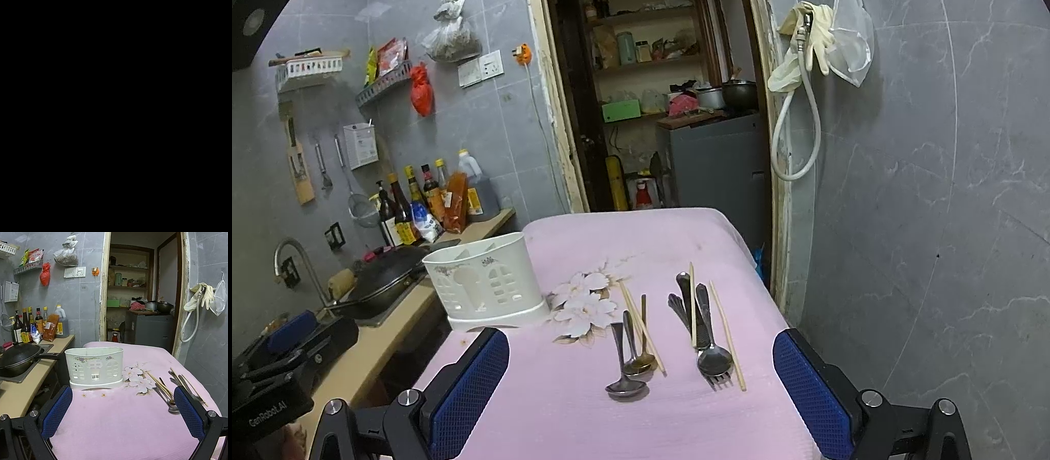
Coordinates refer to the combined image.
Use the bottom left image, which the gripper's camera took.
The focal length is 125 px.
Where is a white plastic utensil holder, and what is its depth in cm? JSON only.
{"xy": [94, 370], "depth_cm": 37.4}
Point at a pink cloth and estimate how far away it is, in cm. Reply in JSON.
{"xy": [121, 428], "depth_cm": 26.5}
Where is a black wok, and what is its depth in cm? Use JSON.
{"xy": [19, 357], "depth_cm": 47.7}
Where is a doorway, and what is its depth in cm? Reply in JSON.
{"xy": [141, 296], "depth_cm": 217.8}
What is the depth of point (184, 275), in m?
0.875
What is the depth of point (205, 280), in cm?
75.8
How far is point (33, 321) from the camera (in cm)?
78.2
